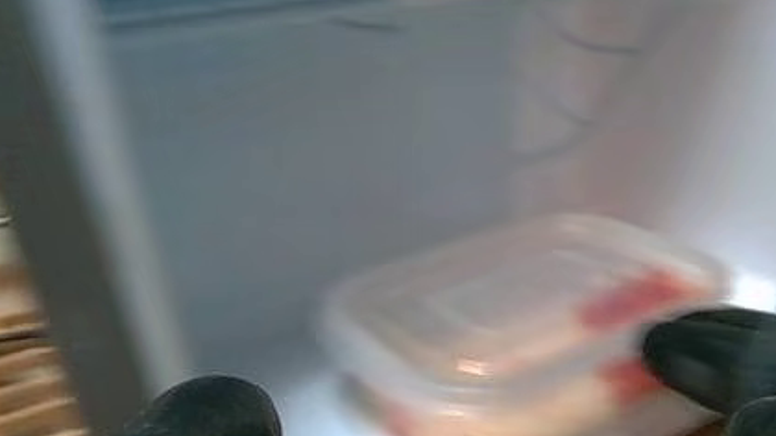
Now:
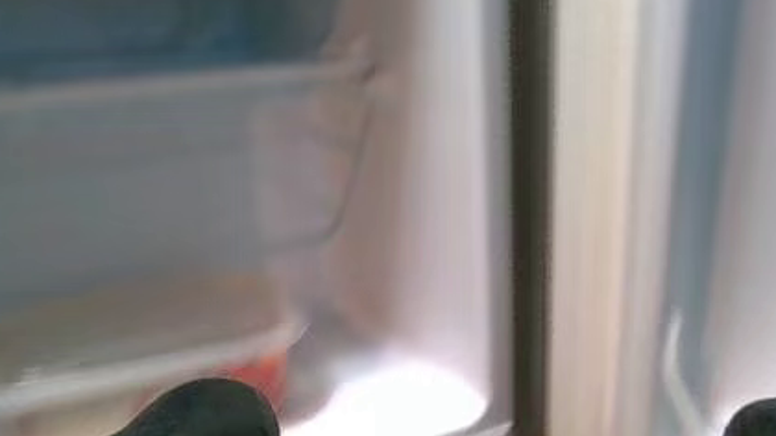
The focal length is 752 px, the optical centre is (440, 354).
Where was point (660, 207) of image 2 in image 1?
out of view
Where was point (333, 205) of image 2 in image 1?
[583, 118]
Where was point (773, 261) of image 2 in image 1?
out of view
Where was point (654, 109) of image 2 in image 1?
out of view
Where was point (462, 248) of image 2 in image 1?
out of view
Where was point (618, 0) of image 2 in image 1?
out of view
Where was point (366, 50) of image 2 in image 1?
out of view
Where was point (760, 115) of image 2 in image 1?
out of view
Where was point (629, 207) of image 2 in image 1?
out of view
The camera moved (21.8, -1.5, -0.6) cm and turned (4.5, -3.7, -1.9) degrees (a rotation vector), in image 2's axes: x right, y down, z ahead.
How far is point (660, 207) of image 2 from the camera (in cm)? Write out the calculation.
Match in image 1: out of view, so can't triangulate
Depth by eye ≈ 26.7 cm
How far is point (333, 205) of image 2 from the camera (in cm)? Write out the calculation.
Match in image 1: (583, 118)
Lens distortion: small
Without the rotation = (583, 118) rotated by (-4.5, 3.7, 1.9) degrees = (637, 184)
Shift in x = 637 − 333 = 304 px
Pixels from centre = 637 − 440 = 197 px
Depth = (focal length × move right − pixels from centre × move ahead) ÷ shift = (752 × 21.8 − 197 × (-0.6)) ÷ 304 = (16393.6 − (-118.2)) ÷ 304 = 16511.8 ÷ 304 = 54.3 cm
